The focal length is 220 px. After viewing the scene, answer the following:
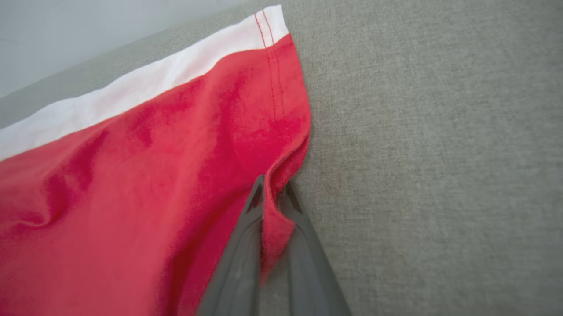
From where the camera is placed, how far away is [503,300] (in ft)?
0.208

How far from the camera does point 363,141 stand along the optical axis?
94 mm

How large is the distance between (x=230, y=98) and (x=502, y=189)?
0.396 feet

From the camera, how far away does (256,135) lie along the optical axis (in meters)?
0.105

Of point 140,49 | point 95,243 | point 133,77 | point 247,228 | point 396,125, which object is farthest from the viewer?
point 140,49

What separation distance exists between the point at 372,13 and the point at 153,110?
0.467 ft

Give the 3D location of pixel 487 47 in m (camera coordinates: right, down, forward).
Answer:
(0.094, -0.051, 0.094)

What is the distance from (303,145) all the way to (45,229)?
169 mm

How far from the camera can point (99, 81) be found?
0.634 ft

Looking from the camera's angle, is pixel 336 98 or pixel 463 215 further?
pixel 336 98

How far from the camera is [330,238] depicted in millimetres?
84

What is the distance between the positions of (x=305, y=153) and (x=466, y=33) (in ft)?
0.321

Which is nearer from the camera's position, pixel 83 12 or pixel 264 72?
pixel 264 72

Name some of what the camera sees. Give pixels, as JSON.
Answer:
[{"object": "red hem", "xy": [274, 224]}]

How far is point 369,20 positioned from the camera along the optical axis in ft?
0.398

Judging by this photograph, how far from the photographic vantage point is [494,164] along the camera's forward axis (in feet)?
0.253

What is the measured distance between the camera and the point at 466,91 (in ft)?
0.294

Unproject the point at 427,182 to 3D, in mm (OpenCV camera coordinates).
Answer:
(56, 9, 81)
